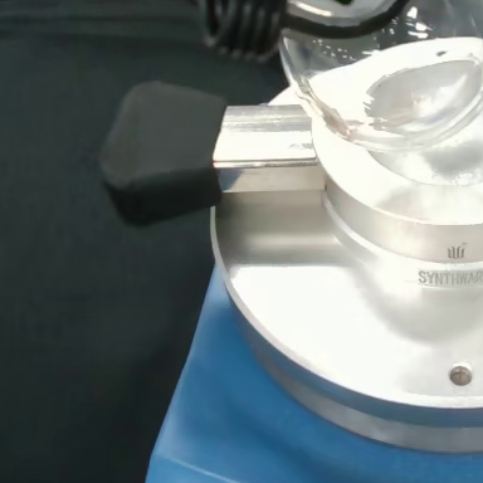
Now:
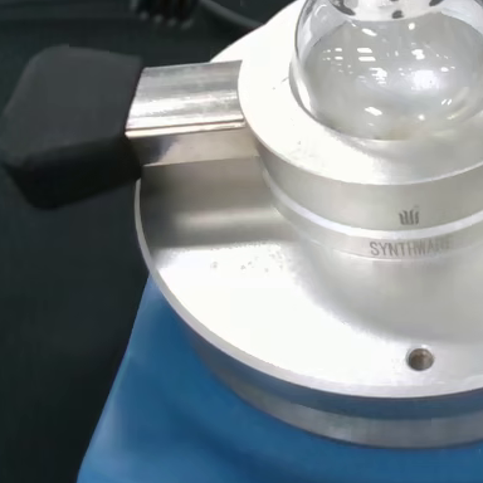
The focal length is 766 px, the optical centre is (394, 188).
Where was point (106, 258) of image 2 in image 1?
[154, 265]
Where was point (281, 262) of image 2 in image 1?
[338, 282]
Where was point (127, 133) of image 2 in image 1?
[215, 164]
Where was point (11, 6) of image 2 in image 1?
[66, 22]
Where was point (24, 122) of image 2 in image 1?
[126, 149]
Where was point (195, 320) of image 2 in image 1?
[265, 329]
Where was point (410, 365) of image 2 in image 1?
[451, 380]
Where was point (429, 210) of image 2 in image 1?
[474, 247]
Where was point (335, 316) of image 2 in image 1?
[386, 333]
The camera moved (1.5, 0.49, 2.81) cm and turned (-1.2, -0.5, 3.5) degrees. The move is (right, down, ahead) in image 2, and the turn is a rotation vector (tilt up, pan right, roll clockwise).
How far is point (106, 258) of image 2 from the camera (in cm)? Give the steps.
Same point in image 1: (154, 265)
Lens distortion: small
Without the rotation = (154, 265) rotated by (1.2, 0.5, -3.5) degrees = (166, 263)
Disparity in x = 166 − 106 = 60 px
Pixels from centre = 166 − 394 = -228 px
Depth = (focal length × move right − pixels from centre × move ahead) / disparity = (766 × 1.5 − (-228) × 2.81) / 60 = (1149 − (-640.68)) / 60 = 1789.68 / 60 = 29.8 cm
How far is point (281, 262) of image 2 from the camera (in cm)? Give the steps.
Same point in image 1: (338, 282)
Lens distortion: small
Without the rotation = (338, 282) rotated by (1.2, 0.5, -3.5) degrees = (350, 269)
Disparity in x = 350 − 281 = 69 px
Pixels from centre = 350 − 394 = -44 px
Depth = (focal length × move right − pixels from centre × move ahead) / disparity = (766 × 1.5 − (-44) × 2.81) / 69 = (1149 − (-123.64)) / 69 = 1272.64 / 69 = 18.4 cm
